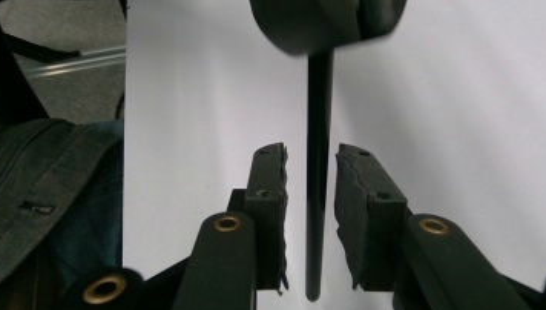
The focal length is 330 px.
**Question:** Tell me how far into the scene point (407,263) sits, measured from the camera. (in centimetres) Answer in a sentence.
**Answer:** Looking through the camera, point (407,263) is about 7.0 centimetres away.

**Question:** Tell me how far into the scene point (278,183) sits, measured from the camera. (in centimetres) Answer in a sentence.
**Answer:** Looking through the camera, point (278,183) is about 8.6 centimetres away.

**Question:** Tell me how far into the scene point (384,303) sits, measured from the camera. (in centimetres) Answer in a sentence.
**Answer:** Looking through the camera, point (384,303) is about 14.5 centimetres away.

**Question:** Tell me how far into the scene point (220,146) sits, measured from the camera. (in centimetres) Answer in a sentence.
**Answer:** Looking through the camera, point (220,146) is about 19.0 centimetres away.

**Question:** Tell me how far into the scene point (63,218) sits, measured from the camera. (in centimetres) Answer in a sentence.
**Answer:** Looking through the camera, point (63,218) is about 27.1 centimetres away.

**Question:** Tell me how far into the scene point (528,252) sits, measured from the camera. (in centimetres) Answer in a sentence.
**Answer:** Looking through the camera, point (528,252) is about 15.0 centimetres away.

